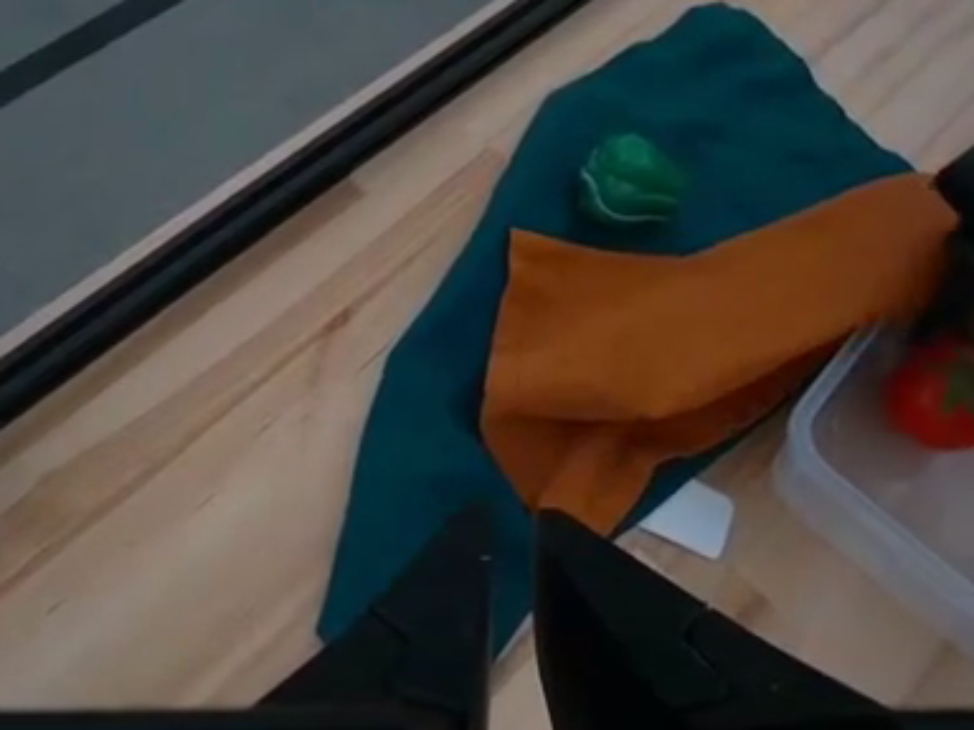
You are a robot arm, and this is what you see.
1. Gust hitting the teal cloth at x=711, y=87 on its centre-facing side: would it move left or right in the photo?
right
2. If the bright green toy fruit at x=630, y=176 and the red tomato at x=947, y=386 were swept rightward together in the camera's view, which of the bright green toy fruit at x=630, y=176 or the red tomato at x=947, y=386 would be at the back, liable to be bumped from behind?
the bright green toy fruit
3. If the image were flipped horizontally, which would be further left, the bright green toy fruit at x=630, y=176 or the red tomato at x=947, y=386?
the red tomato
